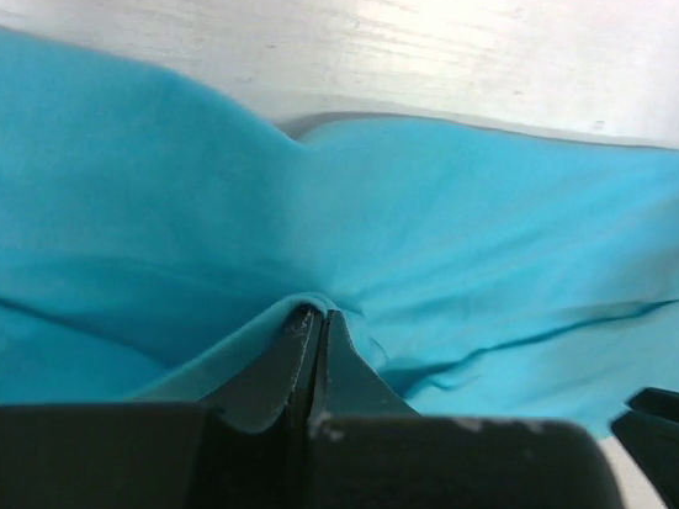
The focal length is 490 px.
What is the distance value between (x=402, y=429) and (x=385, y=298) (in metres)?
0.154

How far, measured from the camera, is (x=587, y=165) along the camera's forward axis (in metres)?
0.208

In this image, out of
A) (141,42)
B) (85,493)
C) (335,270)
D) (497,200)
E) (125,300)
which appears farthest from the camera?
(497,200)

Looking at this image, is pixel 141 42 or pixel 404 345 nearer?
pixel 141 42

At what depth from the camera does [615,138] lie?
0.700ft

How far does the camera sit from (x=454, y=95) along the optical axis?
16.4cm

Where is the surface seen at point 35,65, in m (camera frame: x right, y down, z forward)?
(-0.067, -0.042, 0.107)

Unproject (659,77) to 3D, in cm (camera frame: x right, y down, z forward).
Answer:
(13.7, -7.6, 20.7)

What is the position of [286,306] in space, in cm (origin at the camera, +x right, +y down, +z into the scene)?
(-1.8, 1.7, 16.2)

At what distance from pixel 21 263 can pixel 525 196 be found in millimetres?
176

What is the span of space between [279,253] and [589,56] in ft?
0.457

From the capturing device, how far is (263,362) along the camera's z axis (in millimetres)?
98

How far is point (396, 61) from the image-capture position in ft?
0.487

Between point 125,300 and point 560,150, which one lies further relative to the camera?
point 560,150

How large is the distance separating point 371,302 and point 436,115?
7.1 centimetres

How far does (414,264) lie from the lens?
18.4 cm

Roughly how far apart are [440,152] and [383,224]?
3.2cm

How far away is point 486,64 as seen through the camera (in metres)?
0.164

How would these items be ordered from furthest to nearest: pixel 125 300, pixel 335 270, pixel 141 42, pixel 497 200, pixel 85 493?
pixel 497 200 → pixel 335 270 → pixel 125 300 → pixel 141 42 → pixel 85 493

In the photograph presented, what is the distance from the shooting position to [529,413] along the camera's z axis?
285 mm

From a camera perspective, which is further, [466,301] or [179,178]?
[466,301]

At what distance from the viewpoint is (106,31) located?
0.366ft

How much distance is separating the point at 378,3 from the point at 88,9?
0.075 m
